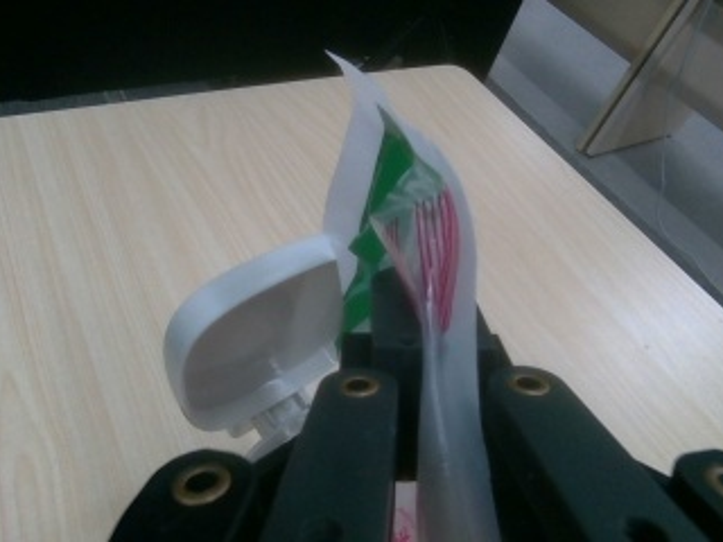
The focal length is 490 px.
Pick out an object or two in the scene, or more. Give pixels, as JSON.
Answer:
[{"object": "printed plastic packet", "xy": [421, 238]}]

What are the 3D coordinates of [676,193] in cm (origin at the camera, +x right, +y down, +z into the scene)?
(116.9, -28.9, 179.6)

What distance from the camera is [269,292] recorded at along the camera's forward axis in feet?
0.457

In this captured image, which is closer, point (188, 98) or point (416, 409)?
point (416, 409)

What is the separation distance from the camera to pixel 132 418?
0.280 m

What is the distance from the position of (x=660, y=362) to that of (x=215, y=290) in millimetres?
387

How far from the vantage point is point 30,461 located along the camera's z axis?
257mm

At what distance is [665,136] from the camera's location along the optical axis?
2.000m

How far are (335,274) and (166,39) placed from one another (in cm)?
68.3

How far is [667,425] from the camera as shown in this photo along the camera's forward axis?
0.353 metres

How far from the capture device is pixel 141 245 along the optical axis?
35.6 cm

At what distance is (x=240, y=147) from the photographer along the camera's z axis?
1.446 ft

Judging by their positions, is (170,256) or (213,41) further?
(213,41)

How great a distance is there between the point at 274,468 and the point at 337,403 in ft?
0.038

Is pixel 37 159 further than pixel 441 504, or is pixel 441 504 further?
pixel 37 159

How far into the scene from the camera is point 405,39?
1134 mm

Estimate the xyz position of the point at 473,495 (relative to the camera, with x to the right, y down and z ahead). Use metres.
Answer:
(0.016, 0.031, 0.068)

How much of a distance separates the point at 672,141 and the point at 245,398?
7.767 feet
